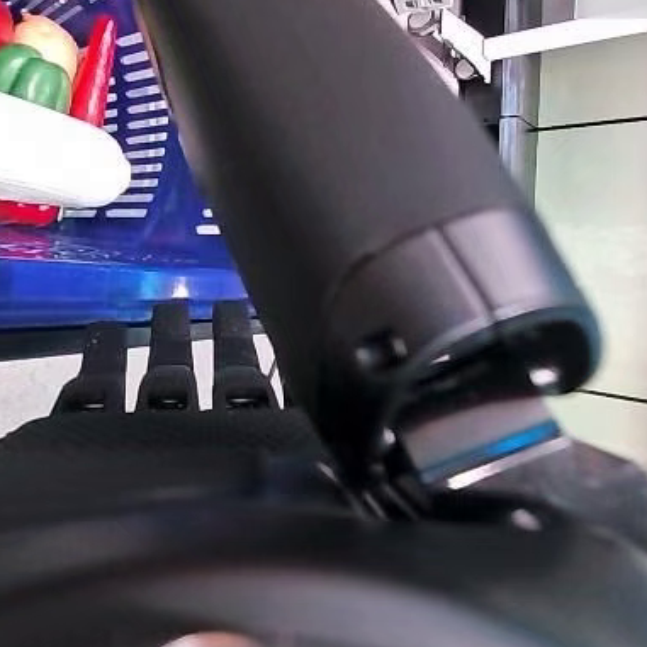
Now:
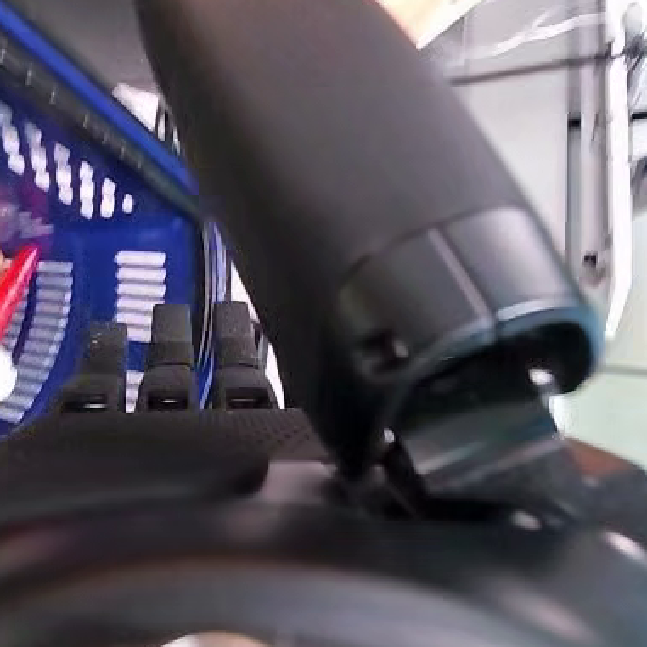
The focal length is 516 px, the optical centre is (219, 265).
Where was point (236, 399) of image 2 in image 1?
on the gripper
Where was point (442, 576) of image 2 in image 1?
on the gripper
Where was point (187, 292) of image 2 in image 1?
out of view
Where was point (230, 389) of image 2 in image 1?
on the gripper
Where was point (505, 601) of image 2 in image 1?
on the gripper
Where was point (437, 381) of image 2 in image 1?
on the gripper
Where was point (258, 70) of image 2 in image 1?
moved
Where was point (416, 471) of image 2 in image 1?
on the gripper
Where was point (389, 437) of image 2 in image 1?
on the gripper
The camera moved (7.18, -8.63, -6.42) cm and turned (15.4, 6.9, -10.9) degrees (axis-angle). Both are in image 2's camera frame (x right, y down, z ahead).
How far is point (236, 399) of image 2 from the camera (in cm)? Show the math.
Match in image 1: it moves with the camera, so can't triangulate
Depth by eye ≈ 10.6 cm
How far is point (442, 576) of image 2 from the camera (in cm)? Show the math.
Match in image 1: it moves with the camera, so can't triangulate
Depth by eye ≈ 4.6 cm
